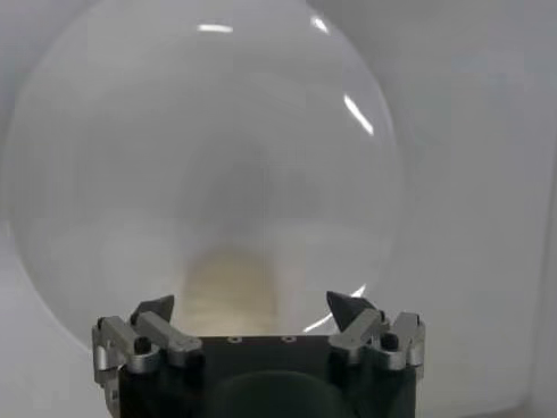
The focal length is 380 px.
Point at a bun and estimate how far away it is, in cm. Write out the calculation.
Pixel: (231, 286)
Edge pixels: (179, 293), (276, 293)
Apparent span = 276 - 179 = 97 px
Actual span ≈ 8.6 cm
Distance from the camera = focal length × actual span / apparent span = 380 × 8.6 / 97 = 33.7 cm
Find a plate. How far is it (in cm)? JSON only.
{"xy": [97, 170], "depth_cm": 28.3}
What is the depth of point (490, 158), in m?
0.379
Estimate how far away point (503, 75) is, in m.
0.370
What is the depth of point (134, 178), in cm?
29.1
